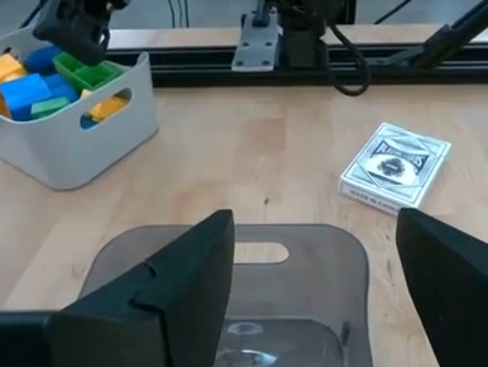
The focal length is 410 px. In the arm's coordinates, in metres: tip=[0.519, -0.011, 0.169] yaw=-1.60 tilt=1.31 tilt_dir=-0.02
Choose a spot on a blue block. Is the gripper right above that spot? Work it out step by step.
Blue block: at (25, 90)
Going straight down, the gripper lands: below the picture
Gap right in the picture ≈ -0.246 m
Gap up in the picture ≈ 0.262 m
Picture right, in the arm's axes = (cos(yaw), sin(yaw)) = (cos(-1.60), sin(-1.60)) = (-0.029, -1.000)
Picture up, in the arm's axes = (-sin(yaw), cos(yaw)) = (1.000, -0.029)
Move = gap right × picture right + gap up × picture up = -0.246 × (-0.029, -1.000) + 0.262 × (1.000, -0.029) = (0.269, 0.238) m
Target = tip + move = (0.519, -0.011) + (0.269, 0.238) = (0.788, 0.227) m
Distance to move = √(0.269² + 0.238²) = 0.359 m
Lined up (within 0.02 m)? 0.359 ≥ 0.02, so no
